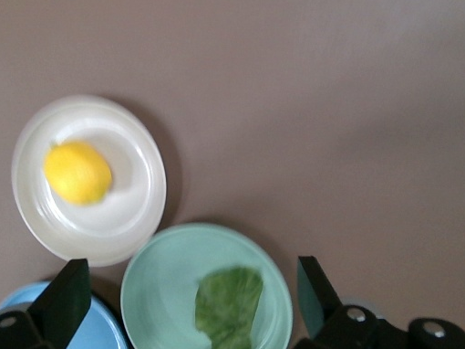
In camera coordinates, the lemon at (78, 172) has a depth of 14.9 inches.
